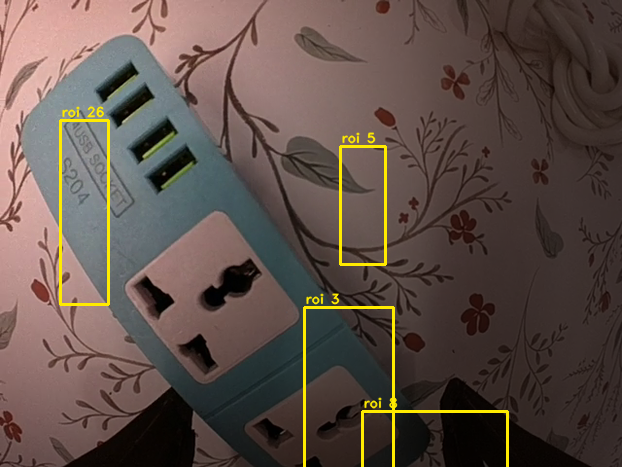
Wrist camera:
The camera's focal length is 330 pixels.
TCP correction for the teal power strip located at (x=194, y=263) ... left by 29 millimeters, up by 49 millimeters
